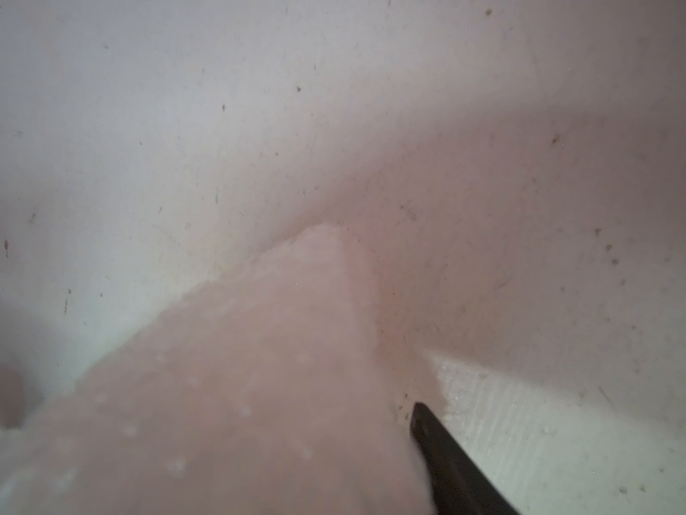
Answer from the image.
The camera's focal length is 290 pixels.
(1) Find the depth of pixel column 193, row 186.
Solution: 5.3 inches, roughly.
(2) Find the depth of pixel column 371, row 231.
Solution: 4.8 inches, roughly.
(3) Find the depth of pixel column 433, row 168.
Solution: 4.5 inches, roughly.
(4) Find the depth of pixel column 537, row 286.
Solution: 4.5 inches, roughly.
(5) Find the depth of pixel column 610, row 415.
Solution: 4.5 inches, roughly.
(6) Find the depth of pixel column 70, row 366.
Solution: 6.8 inches, roughly.
